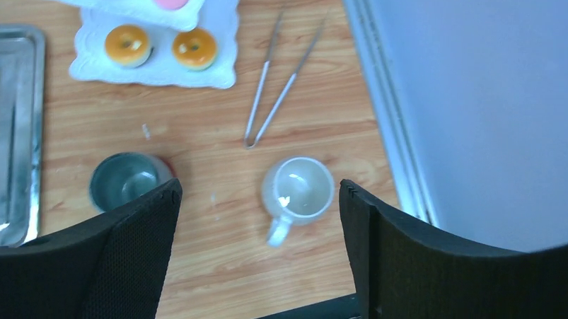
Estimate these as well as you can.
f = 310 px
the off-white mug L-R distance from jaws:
4.3 centimeters right
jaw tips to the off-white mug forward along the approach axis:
17.7 centimeters
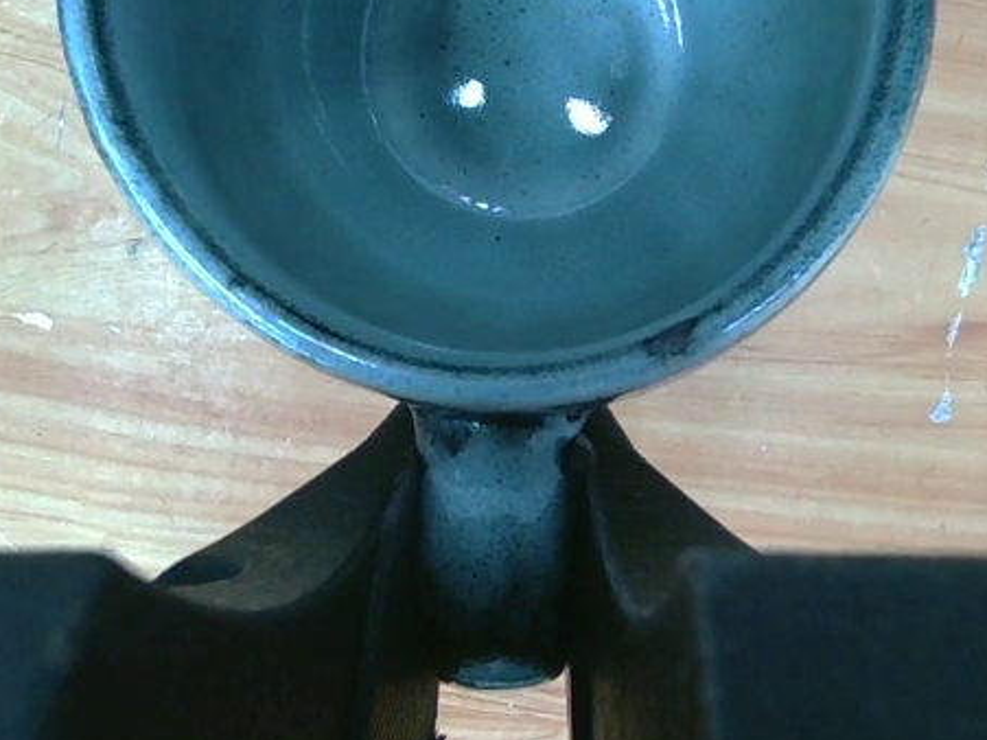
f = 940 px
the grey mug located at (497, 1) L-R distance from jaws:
0.1 centimeters left
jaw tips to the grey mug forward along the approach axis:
2.9 centimeters
